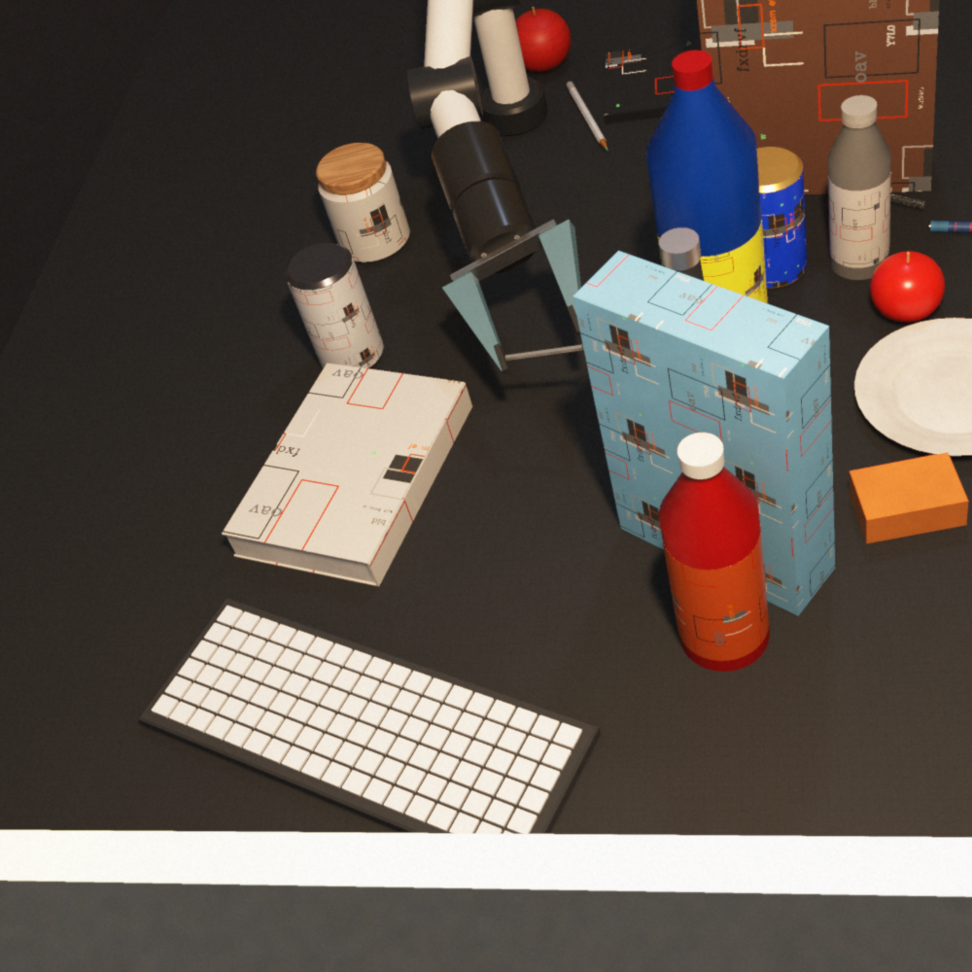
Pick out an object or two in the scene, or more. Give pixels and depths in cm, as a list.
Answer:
- bottle [859,192]: 123.0 cm
- book [350,472]: 122.9 cm

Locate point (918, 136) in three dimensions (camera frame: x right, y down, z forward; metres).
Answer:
(0.416, -0.336, 1.322)

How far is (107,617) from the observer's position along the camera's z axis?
121.9 centimetres

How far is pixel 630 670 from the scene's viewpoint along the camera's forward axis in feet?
3.515

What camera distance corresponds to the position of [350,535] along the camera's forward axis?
3.870 feet

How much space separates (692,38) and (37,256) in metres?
1.556

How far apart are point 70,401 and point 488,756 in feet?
2.147

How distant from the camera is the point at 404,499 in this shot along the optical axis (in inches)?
47.16

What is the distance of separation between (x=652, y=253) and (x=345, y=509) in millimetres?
433

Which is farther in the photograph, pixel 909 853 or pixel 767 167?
pixel 767 167

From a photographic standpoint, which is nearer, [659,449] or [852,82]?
[659,449]

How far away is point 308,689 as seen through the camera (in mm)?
1101

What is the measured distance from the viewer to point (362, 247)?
1454 millimetres

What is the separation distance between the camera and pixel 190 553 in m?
1.249

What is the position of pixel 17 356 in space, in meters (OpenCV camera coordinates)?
(-0.509, -0.141, 1.495)

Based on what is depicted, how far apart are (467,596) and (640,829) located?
26.1 cm

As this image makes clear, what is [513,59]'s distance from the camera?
1.522m

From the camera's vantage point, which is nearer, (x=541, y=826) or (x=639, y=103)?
(x=541, y=826)
